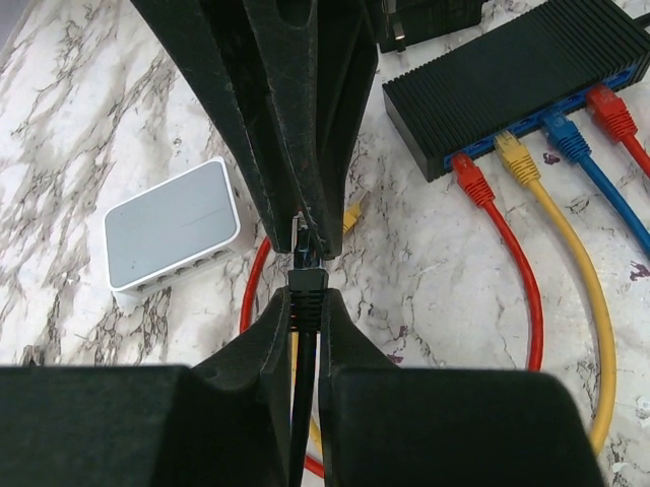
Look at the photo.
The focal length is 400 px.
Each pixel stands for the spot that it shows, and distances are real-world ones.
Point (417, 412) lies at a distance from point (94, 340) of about 31 cm.
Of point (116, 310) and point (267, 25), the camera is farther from point (116, 310).
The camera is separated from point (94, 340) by 28 cm.
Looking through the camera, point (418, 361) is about 22 cm away.
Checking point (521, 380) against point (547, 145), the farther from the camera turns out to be point (547, 145).
